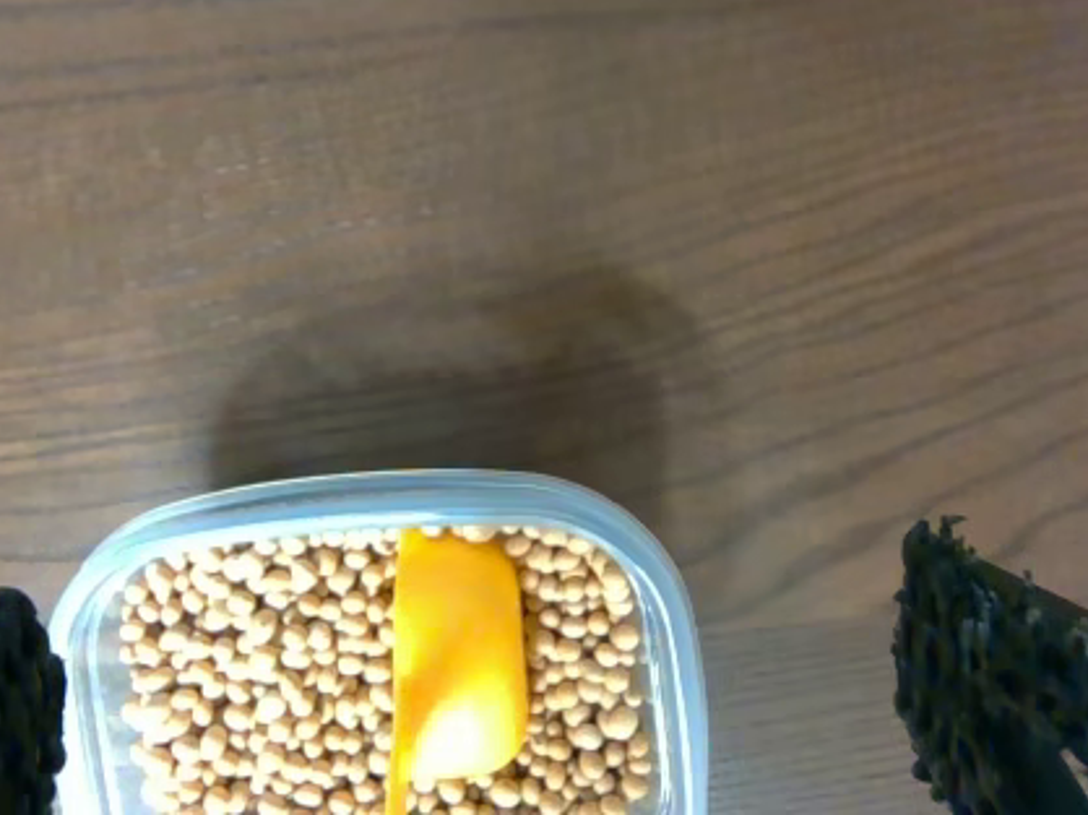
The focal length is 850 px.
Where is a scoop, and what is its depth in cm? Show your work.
Pixel: (462, 667)
Opposite edges: (394, 671), (524, 676)
Apparent span = sqrt((524 - 394)**2 + (676 - 671)**2) = 130 px
Real span ~ 3.2 cm
Distance = focal length * real span / apparent span = 850 * 3.2 / 130 = 20.9 cm
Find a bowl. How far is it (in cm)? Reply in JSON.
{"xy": [415, 498], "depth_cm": 20.7}
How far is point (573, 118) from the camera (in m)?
0.265
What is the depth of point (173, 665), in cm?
21.9
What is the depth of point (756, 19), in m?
0.259
